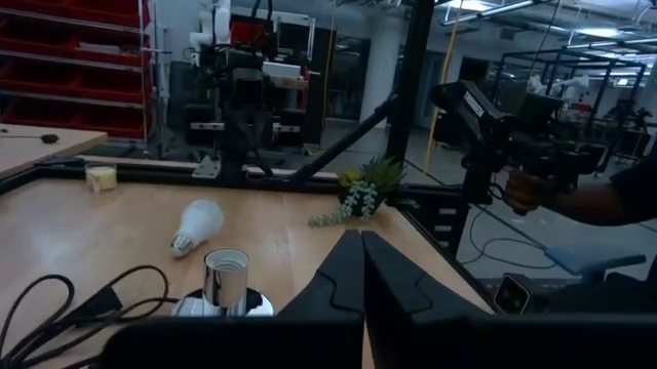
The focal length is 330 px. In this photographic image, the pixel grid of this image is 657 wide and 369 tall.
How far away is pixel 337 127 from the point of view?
4379 millimetres

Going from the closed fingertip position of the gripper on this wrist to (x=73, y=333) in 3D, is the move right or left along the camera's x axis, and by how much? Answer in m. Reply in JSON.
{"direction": "left", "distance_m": 0.245}

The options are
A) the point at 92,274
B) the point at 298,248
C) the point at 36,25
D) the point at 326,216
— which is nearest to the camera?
the point at 92,274

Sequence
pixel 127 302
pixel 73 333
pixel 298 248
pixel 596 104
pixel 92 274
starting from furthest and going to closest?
pixel 596 104
pixel 298 248
pixel 92 274
pixel 127 302
pixel 73 333

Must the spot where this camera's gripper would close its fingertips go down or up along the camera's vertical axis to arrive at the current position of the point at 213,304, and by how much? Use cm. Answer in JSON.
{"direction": "down", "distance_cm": 8.9}

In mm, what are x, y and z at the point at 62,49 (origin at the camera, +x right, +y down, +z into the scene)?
(-2041, -1046, 2497)

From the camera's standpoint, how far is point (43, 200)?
540mm

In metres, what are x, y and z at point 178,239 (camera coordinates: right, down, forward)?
(-0.200, 0.068, 0.434)

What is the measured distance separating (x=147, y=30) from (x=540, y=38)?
15.304ft

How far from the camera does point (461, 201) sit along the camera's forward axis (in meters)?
0.804

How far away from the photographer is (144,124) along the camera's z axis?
9.177 ft

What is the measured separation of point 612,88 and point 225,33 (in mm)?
4536

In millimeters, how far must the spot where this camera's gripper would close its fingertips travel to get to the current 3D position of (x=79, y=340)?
317

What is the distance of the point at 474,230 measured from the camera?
2.611 m

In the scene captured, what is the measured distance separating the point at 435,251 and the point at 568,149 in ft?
1.003

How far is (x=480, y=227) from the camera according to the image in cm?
267.2

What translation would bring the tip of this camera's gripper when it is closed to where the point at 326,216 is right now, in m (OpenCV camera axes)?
(-0.018, 0.034, 0.493)

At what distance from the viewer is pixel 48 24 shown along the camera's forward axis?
8.258 ft

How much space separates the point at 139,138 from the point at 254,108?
2.764m

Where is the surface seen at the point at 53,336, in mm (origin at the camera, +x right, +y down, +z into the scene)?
(-247, 133, 293)

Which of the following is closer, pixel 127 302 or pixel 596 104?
pixel 127 302

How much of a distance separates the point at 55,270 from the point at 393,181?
0.526m

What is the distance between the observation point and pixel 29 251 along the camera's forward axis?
0.410 m

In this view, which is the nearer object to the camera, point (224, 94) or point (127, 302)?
point (127, 302)

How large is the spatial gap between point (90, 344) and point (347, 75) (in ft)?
14.635

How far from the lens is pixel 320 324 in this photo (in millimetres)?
35
